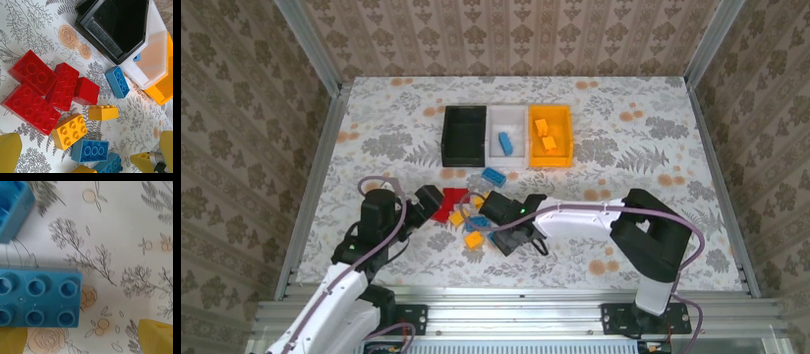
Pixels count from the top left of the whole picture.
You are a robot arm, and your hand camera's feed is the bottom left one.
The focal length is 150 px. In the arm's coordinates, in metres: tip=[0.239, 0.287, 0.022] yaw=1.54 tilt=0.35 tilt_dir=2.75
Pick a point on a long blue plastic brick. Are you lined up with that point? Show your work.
Long blue plastic brick: pixel (19, 296)
Where the gripper would land: (80, 320)
Offset right in the image ≈ -0.035 m
Offset up in the image ≈ 0.025 m
Image right, in the arm's axes = (cos(yaw), sin(yaw)) = (cos(1.54), sin(1.54)) = (0.031, 1.000)
Image up, in the arm's axes = (-sin(yaw), cos(yaw)) = (-1.000, 0.031)
Move = offset right × image right + offset up × image up = -0.035 × (0.031, 1.000) + 0.025 × (-1.000, 0.031) = (-0.026, -0.034) m
Goal = tip + move = (0.239, 0.287) + (-0.026, -0.034) = (0.213, 0.253) m
Length of the move = √((-0.026)² + (-0.034)²) = 0.043 m
Lined up (within 0.02 m)? 0.043 ≥ 0.02, so no
